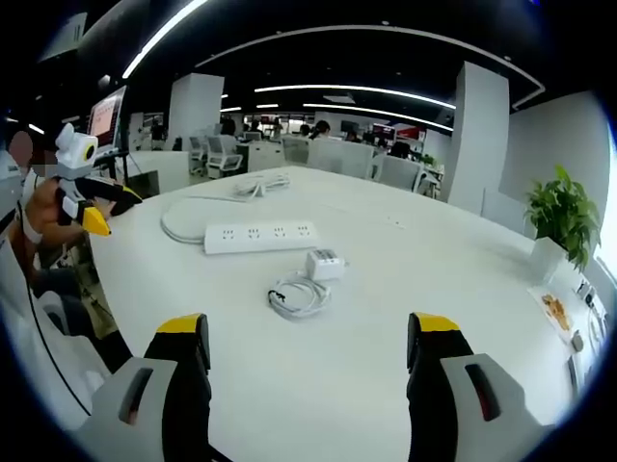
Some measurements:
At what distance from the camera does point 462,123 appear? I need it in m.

1.803 m.

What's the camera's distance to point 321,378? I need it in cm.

15.5 cm.

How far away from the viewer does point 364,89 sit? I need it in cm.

387.5 cm.

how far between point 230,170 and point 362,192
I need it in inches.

111.5 in.

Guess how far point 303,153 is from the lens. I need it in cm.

216.6 cm.

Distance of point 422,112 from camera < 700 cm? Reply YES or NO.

YES.

